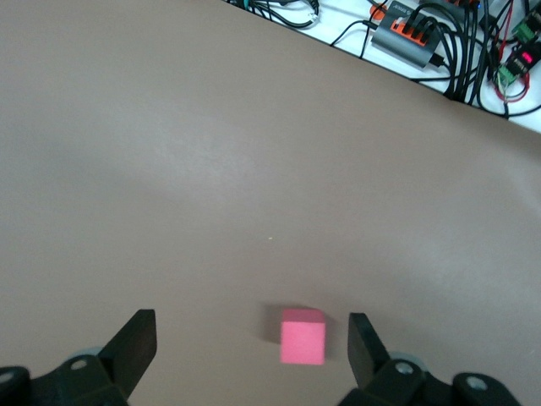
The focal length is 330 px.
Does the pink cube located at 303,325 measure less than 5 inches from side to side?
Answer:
Yes
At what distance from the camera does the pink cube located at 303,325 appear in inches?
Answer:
18.1 inches
